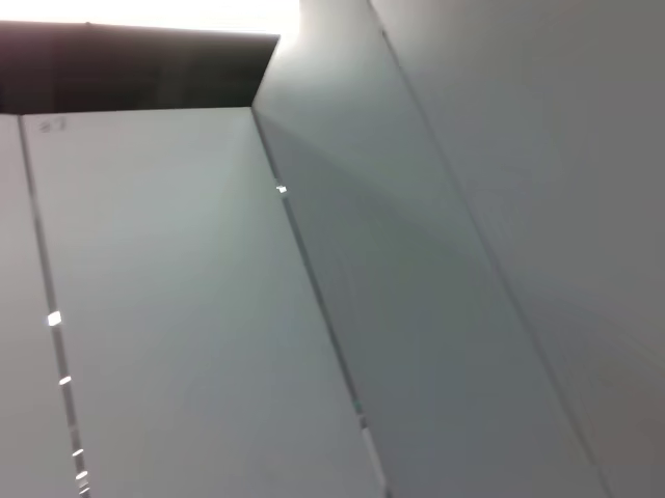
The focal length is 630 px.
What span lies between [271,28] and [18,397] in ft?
2.440

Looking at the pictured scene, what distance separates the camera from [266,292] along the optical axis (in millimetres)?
1061

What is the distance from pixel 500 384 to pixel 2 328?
68.8 cm

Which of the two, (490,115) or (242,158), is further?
(242,158)

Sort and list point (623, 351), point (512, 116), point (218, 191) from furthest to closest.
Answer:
point (218, 191)
point (512, 116)
point (623, 351)

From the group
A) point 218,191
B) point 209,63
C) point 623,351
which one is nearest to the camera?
point 623,351

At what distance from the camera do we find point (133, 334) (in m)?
0.958

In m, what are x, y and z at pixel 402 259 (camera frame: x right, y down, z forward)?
(0.088, 0.013, 0.880)

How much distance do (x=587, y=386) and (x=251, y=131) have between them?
0.822 metres

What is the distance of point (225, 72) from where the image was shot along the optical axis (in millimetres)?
2842

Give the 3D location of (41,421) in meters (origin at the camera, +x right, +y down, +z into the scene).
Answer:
(-0.404, 0.232, 0.860)

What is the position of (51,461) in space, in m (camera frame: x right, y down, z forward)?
(-0.381, 0.279, 0.841)

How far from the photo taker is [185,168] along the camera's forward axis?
1.142 metres

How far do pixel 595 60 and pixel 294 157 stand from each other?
63.1cm

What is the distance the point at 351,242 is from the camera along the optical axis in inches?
38.99

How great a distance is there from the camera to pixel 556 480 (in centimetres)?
68.3

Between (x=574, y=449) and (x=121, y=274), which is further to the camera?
(x=121, y=274)

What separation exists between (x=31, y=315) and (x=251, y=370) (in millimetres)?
330

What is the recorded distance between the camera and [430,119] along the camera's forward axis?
80.0 centimetres

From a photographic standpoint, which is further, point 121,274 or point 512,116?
point 121,274

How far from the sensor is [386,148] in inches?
34.95

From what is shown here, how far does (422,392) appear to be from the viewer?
0.870 m

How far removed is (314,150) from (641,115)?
60.0 cm
